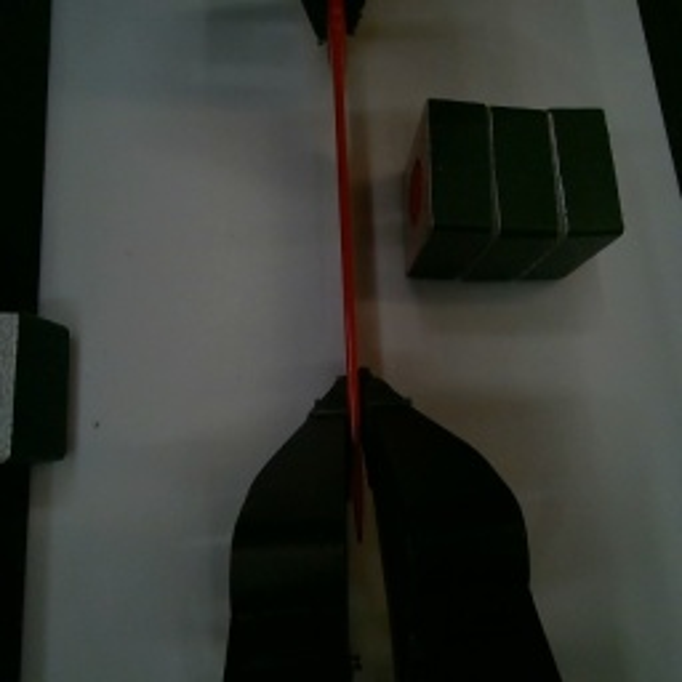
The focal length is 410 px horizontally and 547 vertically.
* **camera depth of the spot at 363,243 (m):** 0.154
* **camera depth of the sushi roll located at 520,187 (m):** 0.124
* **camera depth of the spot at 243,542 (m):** 0.072
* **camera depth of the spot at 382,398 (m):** 0.120
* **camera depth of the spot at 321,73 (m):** 0.162
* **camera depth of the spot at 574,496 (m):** 0.143
